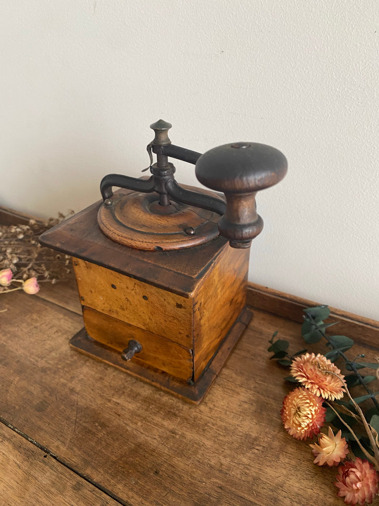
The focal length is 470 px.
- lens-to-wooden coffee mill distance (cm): 37.9
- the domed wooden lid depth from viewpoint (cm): 40.8
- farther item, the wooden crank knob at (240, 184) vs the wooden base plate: wooden base plate
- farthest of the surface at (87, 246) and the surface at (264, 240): surface at (264, 240)
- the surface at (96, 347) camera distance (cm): 47.2
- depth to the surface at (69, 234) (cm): 42.0
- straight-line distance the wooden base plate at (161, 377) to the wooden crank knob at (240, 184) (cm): 21.4
